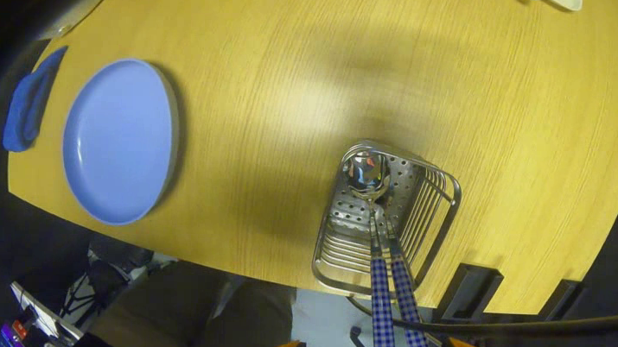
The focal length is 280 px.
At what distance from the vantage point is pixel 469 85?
0.225m

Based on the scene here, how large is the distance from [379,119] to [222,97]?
153 millimetres

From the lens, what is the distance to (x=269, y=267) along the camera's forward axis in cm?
29.6

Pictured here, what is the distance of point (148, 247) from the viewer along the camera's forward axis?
1.048 ft

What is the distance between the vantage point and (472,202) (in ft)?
0.803

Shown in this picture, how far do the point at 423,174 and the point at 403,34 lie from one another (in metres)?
0.157

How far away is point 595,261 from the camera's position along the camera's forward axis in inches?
8.69

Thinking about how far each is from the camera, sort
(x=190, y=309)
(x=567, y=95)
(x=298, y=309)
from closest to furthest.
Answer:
1. (x=567, y=95)
2. (x=190, y=309)
3. (x=298, y=309)

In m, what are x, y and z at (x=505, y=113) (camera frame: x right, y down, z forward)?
(0.179, -0.079, 0.222)

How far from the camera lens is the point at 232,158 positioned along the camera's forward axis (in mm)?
277

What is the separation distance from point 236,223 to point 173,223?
8.6cm

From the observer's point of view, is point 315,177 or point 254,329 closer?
point 315,177

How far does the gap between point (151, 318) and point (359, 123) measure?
45.9 centimetres

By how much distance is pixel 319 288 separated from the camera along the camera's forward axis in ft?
0.962

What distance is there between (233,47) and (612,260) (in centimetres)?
73.3

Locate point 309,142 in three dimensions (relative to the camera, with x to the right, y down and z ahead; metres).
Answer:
(-0.001, -0.033, 0.262)

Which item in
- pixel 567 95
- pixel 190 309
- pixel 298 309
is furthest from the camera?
pixel 298 309

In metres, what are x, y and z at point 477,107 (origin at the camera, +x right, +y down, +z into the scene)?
(0.149, -0.081, 0.228)

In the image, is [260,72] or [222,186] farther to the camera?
[222,186]

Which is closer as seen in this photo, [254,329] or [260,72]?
[260,72]

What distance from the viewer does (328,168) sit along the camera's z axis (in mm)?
264

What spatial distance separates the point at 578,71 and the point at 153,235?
21.52 inches

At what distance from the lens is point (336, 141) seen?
0.258 m
